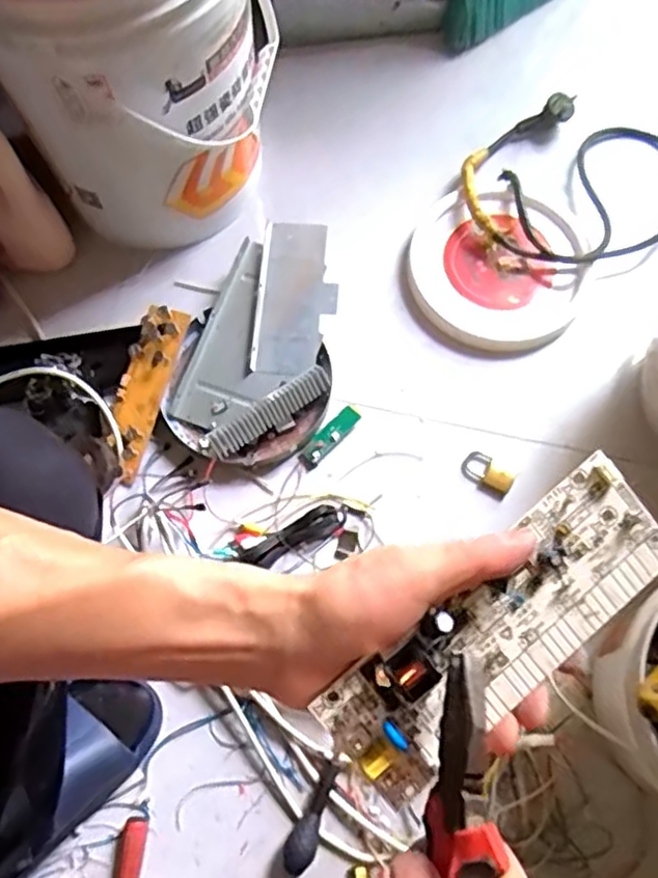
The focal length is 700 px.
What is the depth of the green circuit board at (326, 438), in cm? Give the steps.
Endpoints: (301, 463), (356, 410)
True size: about 8.9 cm
Apparent size = sqrt((356 - 301)^2 + (463 - 410)^2) = 76 px
Distance from the camera = focal length * true size / apparent size = 700 * 8.9 / 76 = 82.0 cm
